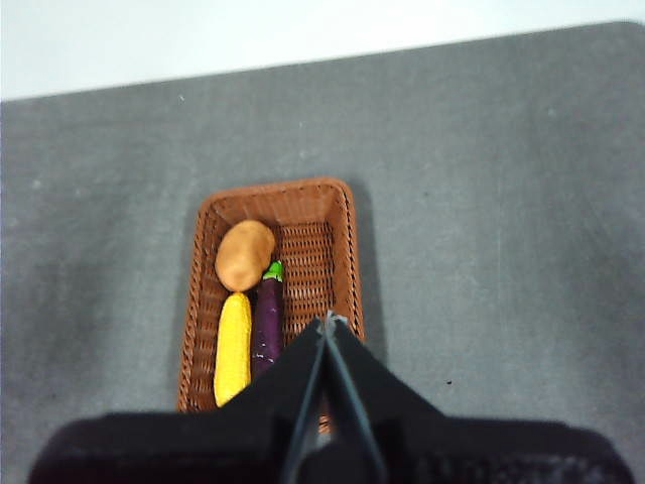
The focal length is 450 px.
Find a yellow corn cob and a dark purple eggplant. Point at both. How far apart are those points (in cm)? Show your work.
Yellow corn cob: pixel (233, 349), depth ≈ 49.1 cm
Dark purple eggplant: pixel (267, 321), depth ≈ 50.4 cm
Gap in the image plane ≈ 4.5 cm
Depth gap = 50.4 - 49.1 = 1.3 cm
Total distance = sqrt(gap in the image plane^2 + depth gap^2) = sqrt(4.5^2 + 1.3^2) = 4.7 cm
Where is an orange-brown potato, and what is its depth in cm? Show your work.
Position in the image: (245, 254)
Edge pixels: (227, 288), (260, 222)
Apparent size = sqrt((260 - 227)^2 + (288 - 222)^2) = 74 px
Real size ≈ 8.8 cm
Distance = focal length * real size / apparent size = 450 * 8.8 / 74 = 53.5 cm
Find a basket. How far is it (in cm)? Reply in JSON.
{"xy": [306, 267], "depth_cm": 57.2}
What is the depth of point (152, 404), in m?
0.531
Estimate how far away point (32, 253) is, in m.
0.654
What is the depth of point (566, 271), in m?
0.539
